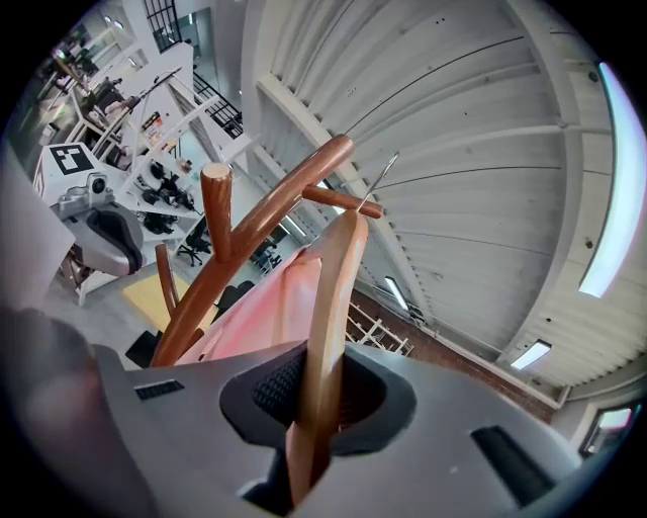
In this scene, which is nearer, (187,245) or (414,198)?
(414,198)

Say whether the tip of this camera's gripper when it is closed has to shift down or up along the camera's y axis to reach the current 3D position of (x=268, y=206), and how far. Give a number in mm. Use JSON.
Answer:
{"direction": "up", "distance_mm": 106}

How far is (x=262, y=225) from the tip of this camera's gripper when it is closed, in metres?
0.109

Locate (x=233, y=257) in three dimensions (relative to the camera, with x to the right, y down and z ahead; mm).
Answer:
(-89, -4, 137)

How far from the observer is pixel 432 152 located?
0.884 meters

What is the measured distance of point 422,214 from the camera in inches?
58.12

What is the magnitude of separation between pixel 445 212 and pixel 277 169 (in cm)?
330.8

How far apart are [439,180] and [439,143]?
326 mm

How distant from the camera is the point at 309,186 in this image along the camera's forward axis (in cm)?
15.0

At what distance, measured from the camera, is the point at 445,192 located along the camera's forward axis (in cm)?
106.2

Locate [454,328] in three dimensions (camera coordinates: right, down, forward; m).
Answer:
(3.046, 1.557, 2.749)

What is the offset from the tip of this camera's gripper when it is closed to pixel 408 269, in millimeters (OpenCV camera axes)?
(1508, 89, 2382)

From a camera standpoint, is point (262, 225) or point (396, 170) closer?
point (262, 225)

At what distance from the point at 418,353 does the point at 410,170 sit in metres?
4.132

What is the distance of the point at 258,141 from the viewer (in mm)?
2440

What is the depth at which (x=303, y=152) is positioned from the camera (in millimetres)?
2091

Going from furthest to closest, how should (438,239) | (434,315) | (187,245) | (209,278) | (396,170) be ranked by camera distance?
(434,315) > (187,245) > (438,239) > (396,170) > (209,278)

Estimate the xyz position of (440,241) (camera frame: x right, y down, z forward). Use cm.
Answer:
(137.7, -24.0, 154.3)

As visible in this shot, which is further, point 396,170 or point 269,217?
point 396,170

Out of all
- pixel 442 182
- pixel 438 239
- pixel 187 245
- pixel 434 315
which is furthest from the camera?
pixel 434 315

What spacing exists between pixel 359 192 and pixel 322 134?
809 millimetres

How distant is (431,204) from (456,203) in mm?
258

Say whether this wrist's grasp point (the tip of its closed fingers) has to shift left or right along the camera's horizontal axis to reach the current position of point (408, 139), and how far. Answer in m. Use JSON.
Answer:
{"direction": "right", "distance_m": 0.690}

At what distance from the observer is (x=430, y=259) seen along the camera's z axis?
1942 millimetres

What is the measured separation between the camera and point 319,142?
145.4 centimetres

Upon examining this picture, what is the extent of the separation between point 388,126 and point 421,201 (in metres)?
0.782

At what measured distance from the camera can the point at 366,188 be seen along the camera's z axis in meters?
1.744
